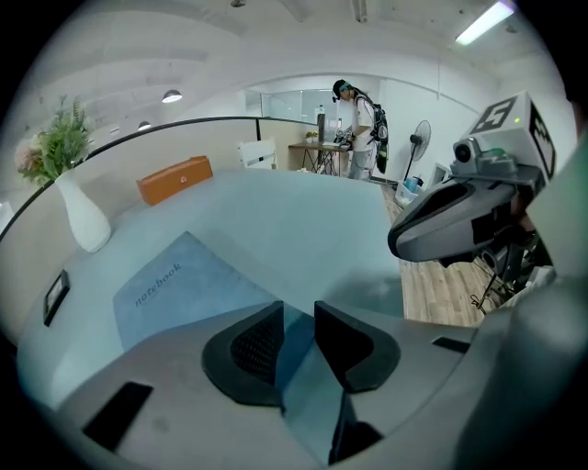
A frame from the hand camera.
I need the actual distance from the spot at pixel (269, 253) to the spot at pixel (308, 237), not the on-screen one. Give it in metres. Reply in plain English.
Going straight from the spot at pixel (269, 253) to the spot at pixel (308, 237) covers 0.058 m.
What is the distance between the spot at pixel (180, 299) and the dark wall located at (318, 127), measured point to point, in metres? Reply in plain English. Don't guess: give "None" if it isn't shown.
None
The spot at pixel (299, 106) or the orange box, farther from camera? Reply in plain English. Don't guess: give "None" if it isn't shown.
Of the spot at pixel (299, 106) and the orange box, the one with the larger depth is the spot at pixel (299, 106).
